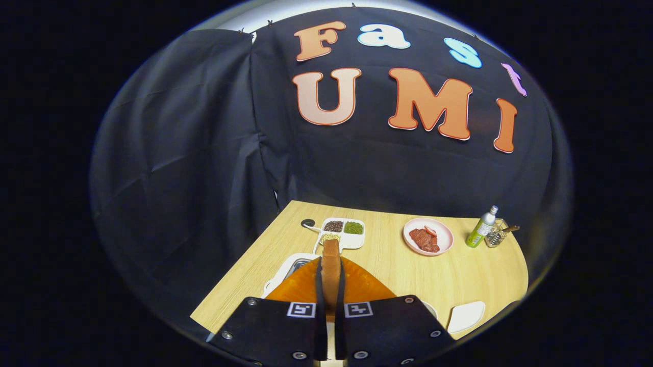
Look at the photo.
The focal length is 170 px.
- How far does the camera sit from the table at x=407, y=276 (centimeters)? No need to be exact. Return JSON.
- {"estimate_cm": 38}
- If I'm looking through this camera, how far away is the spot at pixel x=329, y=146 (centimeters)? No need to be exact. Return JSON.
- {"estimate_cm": 76}
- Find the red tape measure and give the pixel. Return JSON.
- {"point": null}
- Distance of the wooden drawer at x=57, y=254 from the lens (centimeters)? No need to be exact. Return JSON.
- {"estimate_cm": null}
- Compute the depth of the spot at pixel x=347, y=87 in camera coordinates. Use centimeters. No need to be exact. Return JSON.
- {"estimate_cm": 58}
